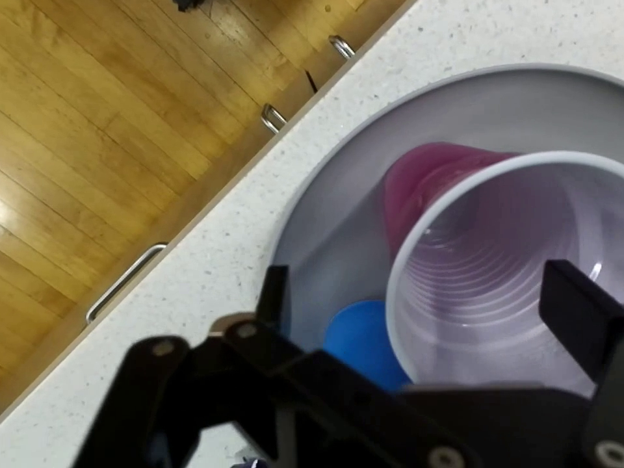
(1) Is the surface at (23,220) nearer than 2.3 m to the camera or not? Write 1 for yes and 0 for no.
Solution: 1
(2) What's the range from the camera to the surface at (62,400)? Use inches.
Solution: 11.9 in
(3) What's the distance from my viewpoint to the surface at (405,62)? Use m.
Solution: 0.231 m
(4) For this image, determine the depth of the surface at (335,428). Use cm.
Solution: 8.1 cm
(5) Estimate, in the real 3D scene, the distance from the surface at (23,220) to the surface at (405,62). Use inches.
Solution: 46.4 in
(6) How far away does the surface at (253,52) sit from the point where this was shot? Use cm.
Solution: 102.2 cm
